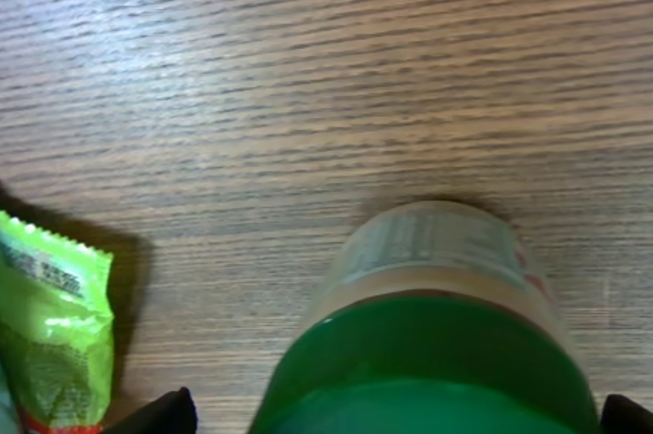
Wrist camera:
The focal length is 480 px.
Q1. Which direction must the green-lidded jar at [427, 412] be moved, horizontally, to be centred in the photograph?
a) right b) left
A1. b

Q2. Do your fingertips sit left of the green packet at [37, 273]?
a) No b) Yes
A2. a

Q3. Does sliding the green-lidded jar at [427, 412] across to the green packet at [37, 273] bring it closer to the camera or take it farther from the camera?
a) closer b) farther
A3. b

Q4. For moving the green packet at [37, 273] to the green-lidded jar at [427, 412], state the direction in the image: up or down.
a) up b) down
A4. b

